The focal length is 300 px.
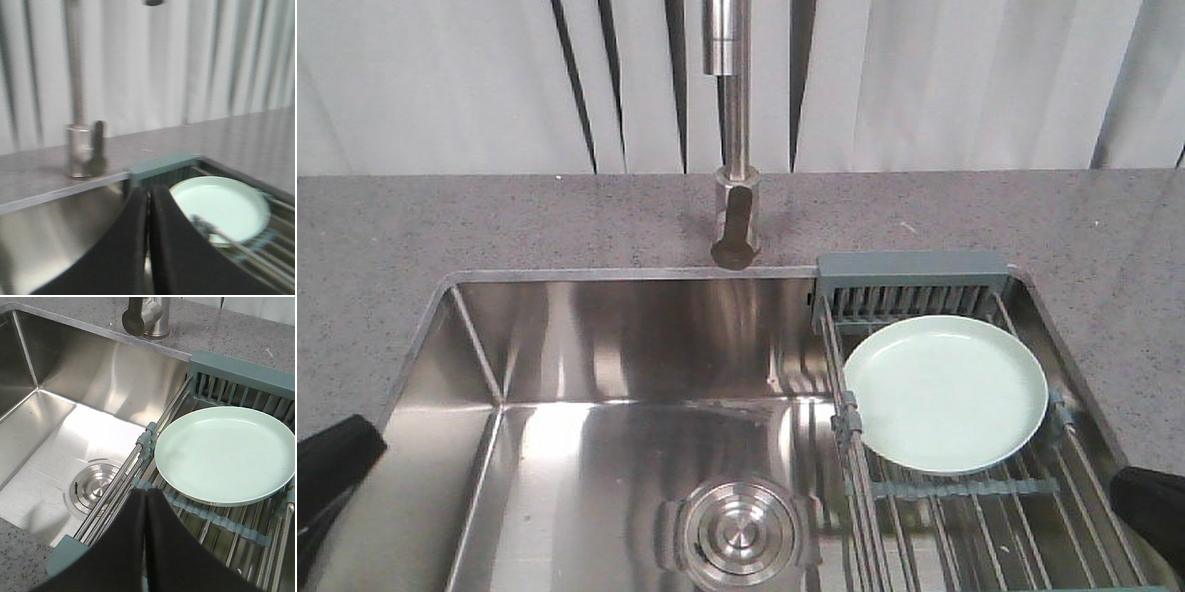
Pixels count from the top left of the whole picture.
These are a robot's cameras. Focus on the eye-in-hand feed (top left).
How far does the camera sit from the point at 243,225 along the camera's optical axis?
541mm

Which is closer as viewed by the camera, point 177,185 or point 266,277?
point 266,277

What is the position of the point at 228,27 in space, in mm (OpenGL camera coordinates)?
(238, 355, -889)

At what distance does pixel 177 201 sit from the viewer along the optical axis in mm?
603

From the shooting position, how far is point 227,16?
0.874 metres

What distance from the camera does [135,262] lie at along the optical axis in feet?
0.226

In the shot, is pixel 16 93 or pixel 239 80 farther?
pixel 239 80

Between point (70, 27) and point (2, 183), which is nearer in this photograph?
point (70, 27)

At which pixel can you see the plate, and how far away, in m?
(222, 210), 0.582 m

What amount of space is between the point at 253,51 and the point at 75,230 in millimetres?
830

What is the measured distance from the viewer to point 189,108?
907 millimetres

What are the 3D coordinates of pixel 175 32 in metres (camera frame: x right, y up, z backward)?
(0.071, 0.294, -0.770)

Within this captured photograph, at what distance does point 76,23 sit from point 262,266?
42.9 cm

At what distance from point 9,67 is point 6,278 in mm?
357

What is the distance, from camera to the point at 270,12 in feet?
3.331

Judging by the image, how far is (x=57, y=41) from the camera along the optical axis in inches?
22.82

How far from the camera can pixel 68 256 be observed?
540 millimetres

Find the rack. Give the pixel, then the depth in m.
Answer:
[163, 165], 0.622 m

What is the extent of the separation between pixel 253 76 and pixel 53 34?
29.44 inches
